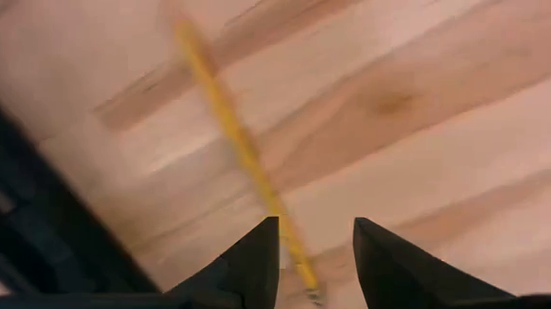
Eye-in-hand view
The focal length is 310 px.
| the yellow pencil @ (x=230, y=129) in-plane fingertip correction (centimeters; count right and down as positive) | -4.2, -2.1 |
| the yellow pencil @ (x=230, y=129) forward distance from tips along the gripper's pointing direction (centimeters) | 7.1 |
